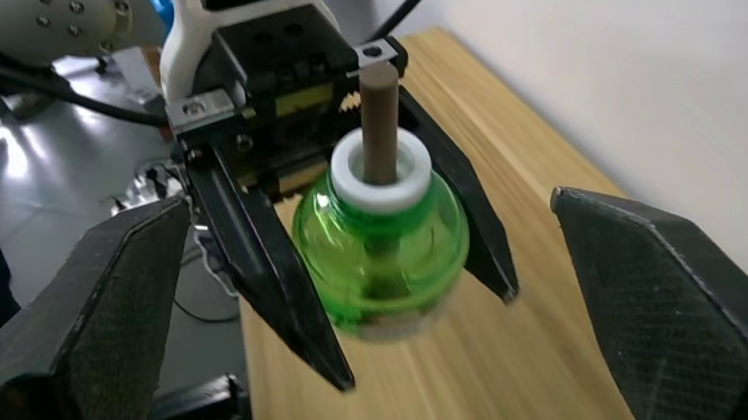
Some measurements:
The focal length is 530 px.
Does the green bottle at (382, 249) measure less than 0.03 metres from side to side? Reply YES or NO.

NO

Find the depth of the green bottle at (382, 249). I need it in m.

Somewhere near 0.120 metres.

